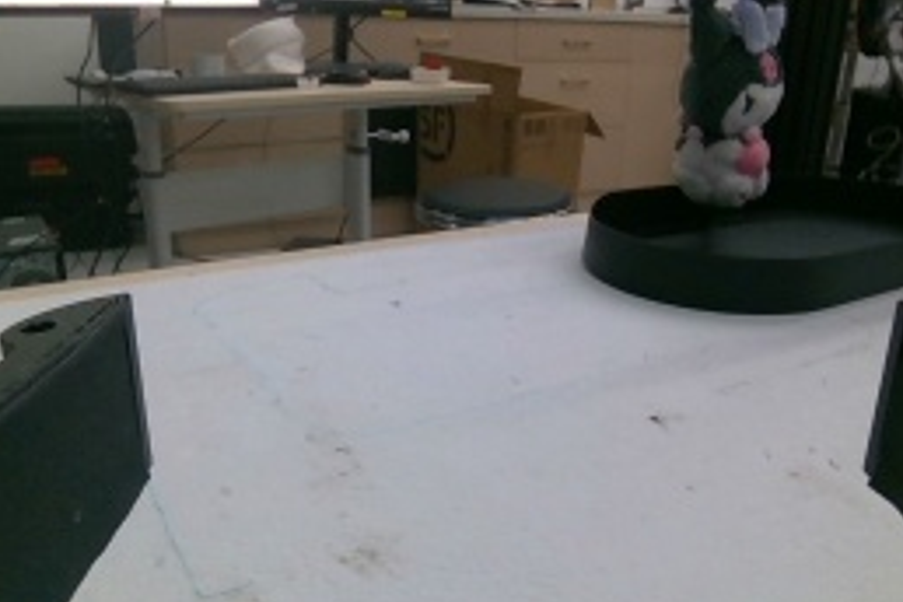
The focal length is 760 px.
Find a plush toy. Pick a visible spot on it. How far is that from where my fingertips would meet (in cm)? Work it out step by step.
Where the fingertips would meet: pixel (495, 337), depth ≈ 11.4 cm
Plush toy: pixel (733, 82), depth ≈ 47.4 cm
Ahead = object depth − fingertip depth = 47.4 − 11.4 = 36.0 cm
Right of the fingertips ≈ 18.0 cm
Down from the fingertips ≈ -13.6 cm
Total distance = √(ahead² + right² + down²) = √(36.0² + 18.0² + (-13.6)²) = 42.5 cm
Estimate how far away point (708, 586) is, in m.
0.211
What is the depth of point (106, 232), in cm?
206.5
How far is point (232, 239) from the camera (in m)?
2.045
